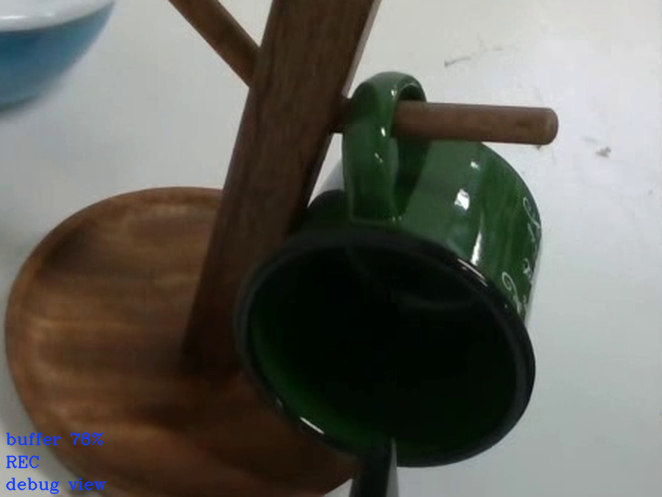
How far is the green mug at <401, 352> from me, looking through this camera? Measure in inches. Roughly 13.4 inches.
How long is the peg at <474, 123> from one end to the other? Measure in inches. Roughly 1.8 inches.
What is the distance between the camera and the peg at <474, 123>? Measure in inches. Roughly 9.8 inches.
